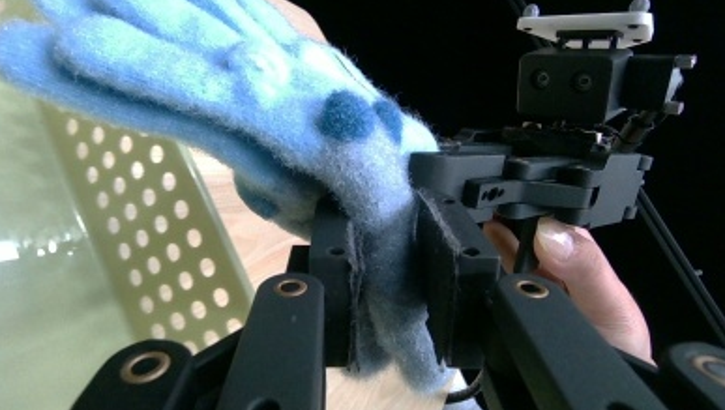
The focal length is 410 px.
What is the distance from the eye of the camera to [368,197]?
0.08 meters

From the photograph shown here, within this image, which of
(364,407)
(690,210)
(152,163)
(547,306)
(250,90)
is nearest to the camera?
(547,306)

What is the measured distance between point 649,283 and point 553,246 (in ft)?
4.36

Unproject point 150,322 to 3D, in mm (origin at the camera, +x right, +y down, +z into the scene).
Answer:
(-107, 60, 202)

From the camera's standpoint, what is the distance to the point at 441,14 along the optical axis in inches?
53.57

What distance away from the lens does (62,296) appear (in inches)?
7.57

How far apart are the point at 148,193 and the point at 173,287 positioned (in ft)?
0.15

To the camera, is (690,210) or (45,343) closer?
(45,343)

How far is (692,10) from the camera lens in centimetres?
108.4

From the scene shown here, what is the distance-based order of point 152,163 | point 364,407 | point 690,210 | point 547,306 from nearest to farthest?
point 547,306 < point 152,163 < point 364,407 < point 690,210

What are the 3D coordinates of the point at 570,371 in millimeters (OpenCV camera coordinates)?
(23, 18, 45)

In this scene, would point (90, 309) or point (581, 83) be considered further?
point (90, 309)

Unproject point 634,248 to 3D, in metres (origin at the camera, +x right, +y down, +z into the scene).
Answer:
(0.804, 0.127, 1.223)

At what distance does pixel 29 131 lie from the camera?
0.21 m

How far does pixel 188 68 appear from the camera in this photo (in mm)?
77

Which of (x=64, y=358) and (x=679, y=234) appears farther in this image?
(x=679, y=234)

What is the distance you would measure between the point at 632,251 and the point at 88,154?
4.588ft

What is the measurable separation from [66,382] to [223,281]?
8.3 centimetres

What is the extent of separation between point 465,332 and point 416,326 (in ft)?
0.06

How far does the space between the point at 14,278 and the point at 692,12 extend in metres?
1.48

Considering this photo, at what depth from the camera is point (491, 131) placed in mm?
202

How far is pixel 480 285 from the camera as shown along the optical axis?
0.227 feet

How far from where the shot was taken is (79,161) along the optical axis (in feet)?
0.70
